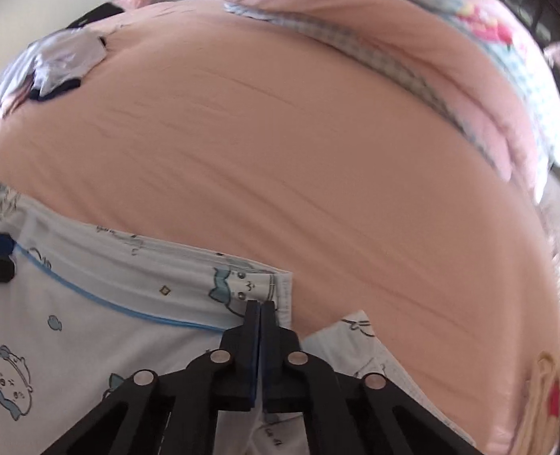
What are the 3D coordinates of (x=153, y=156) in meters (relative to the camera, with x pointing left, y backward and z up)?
(0.112, -0.196, 0.066)

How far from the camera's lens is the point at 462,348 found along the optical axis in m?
0.161

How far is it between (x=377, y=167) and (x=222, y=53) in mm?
343

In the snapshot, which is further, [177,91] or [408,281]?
[177,91]

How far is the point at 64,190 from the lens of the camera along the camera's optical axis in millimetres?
156

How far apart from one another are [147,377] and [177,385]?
0.011 metres

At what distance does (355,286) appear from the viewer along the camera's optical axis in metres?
0.172

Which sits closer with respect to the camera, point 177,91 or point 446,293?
point 446,293

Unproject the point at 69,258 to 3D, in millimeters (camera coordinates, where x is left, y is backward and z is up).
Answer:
(145, -126, -19)

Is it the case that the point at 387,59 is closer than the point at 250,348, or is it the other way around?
the point at 250,348

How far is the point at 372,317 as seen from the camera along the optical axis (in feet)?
0.529

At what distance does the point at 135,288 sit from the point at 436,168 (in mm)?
381

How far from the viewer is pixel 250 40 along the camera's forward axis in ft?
1.460

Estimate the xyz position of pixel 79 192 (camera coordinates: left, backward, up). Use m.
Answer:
(0.169, -0.159, 0.034)

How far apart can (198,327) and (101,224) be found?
10.8 cm

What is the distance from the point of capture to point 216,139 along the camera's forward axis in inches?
8.77

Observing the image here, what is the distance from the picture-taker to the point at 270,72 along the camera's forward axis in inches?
13.53

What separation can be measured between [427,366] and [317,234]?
141 millimetres

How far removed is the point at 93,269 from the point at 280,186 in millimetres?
156

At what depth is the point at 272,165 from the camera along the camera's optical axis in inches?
8.61

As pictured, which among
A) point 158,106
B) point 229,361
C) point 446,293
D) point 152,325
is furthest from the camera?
point 158,106

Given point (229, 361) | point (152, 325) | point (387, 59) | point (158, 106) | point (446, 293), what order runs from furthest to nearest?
point (387, 59)
point (158, 106)
point (446, 293)
point (152, 325)
point (229, 361)

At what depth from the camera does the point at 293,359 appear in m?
0.077
